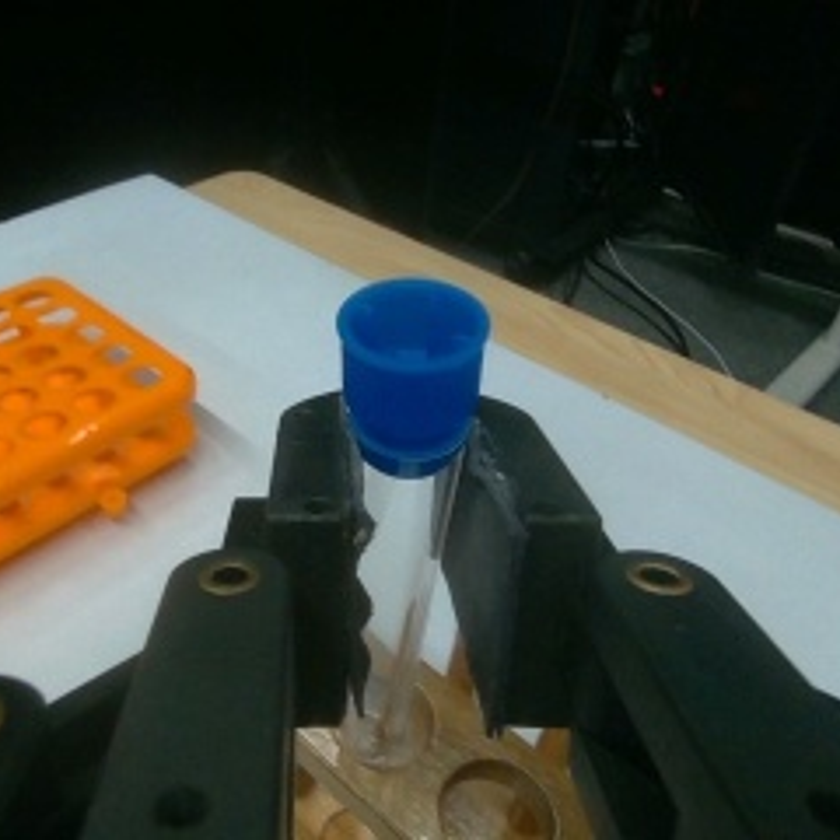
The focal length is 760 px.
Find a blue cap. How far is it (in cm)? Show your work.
Pixel: (411, 323)
Edges: (413, 278), (413, 474)
Span in pixels = 474 - 278 = 196 px
Actual span ≈ 1.9 cm
Distance from the camera = focal length × actual span / span in pixels = 760 × 1.9 / 196 = 7.4 cm
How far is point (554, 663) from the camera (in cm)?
7.7
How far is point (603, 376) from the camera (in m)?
0.444
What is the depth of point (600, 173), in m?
1.732
